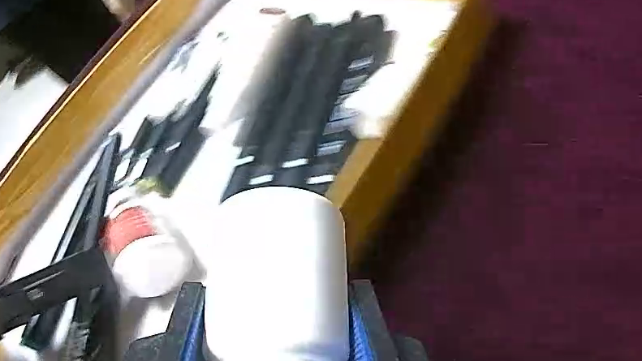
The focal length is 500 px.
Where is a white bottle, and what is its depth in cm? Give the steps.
Position in the image: (276, 258)
Opposite edges: (205, 319), (347, 321)
Size in the image = sqrt((347 - 205)**2 + (321 - 319)**2) = 142 px
Physical size ~ 3.2 cm
Distance = focal length * physical size / size in the image = 500 * 3.2 / 142 = 11.3 cm
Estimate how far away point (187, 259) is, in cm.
23.3
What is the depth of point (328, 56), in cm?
26.6
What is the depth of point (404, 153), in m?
0.20
